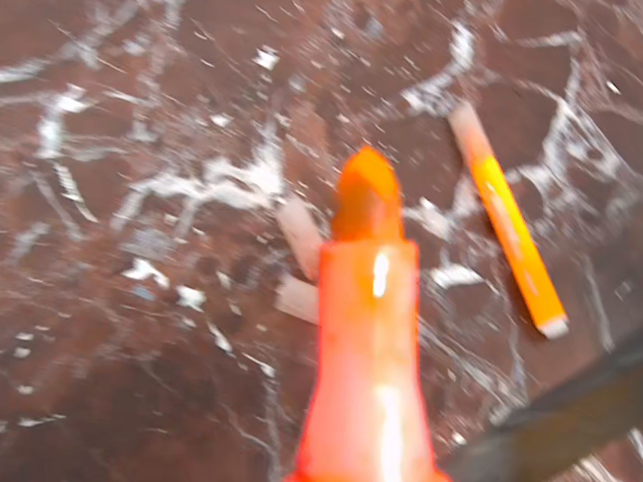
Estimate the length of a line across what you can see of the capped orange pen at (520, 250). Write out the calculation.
Actual size ≈ 12.0 cm
Opposite edges: (470, 128), (556, 336)
Apparent size = sqrt((556 - 470)^2 + (336 - 128)^2) = 225 px
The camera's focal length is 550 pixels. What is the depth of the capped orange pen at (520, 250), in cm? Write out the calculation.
Distance = focal length * actual size / apparent size = 550 * 12.0 / 225 = 29.3 cm
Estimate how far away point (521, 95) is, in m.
0.36
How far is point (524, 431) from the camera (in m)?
0.08
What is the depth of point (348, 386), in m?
0.07
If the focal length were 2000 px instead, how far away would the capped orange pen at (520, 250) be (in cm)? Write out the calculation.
Distance = focal length * actual size / apparent size = 2000 * 12.0 / 225 = 106.7 cm
